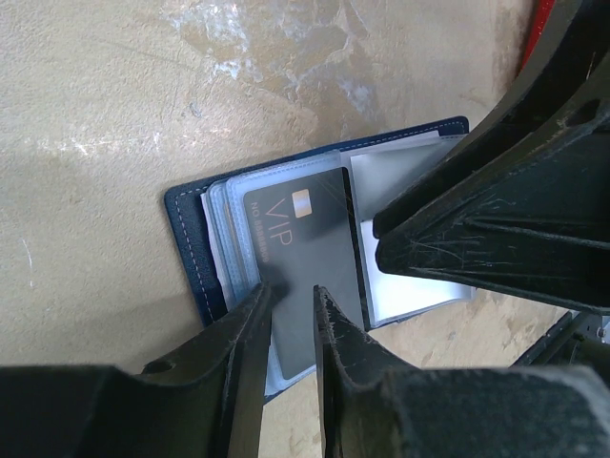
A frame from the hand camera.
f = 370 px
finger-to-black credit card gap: 3cm
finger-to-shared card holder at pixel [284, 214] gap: 3cm
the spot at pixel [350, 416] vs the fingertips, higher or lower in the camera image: lower
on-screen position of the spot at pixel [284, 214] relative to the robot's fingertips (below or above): above
